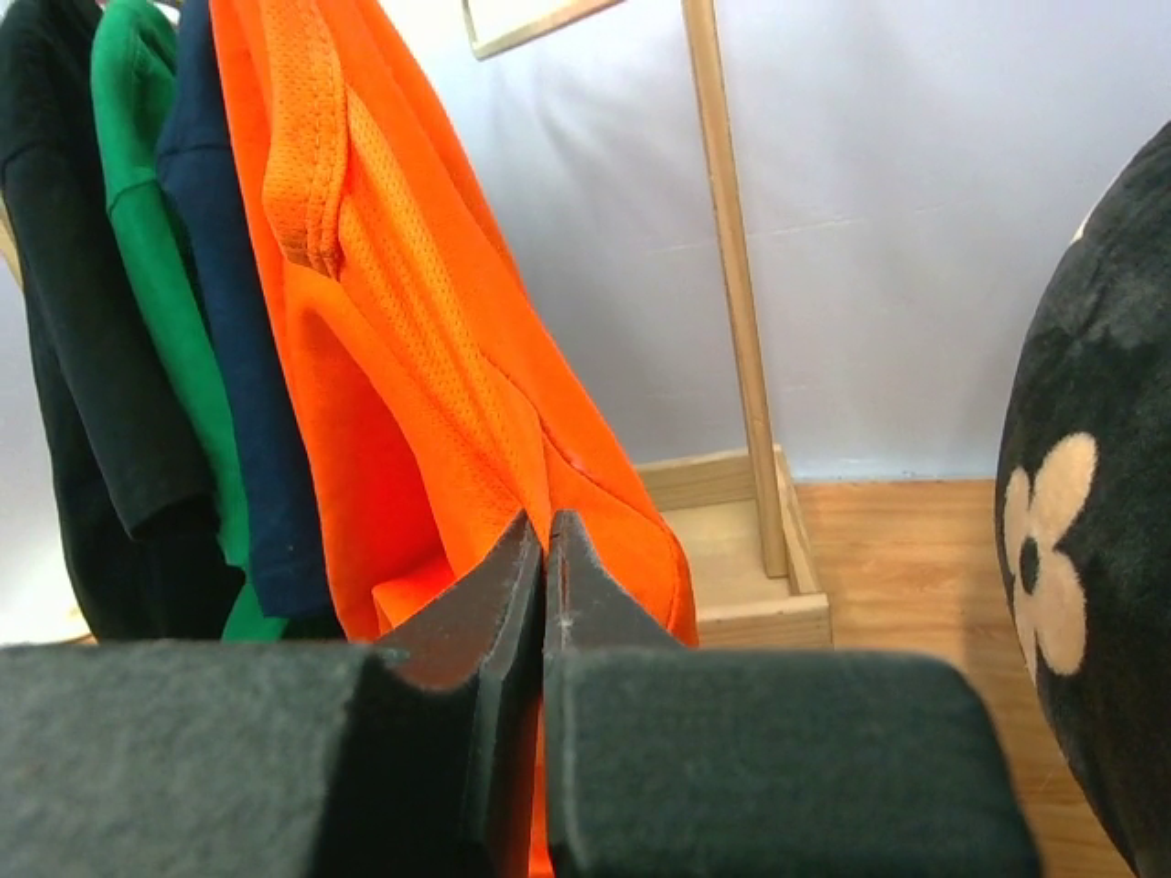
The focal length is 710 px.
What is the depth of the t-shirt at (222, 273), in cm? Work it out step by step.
Physical span ≈ 24.5 cm
Opposite edges: (177, 64), (298, 615)
Apparent span = √((298 − 177)² + (615 − 64)²) = 564 px
Distance from the camera = focal length × physical span / apparent span = 710 × 24.5 / 564 = 30.8 cm
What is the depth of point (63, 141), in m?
0.314
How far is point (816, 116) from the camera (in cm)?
57.9
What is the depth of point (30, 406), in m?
0.798
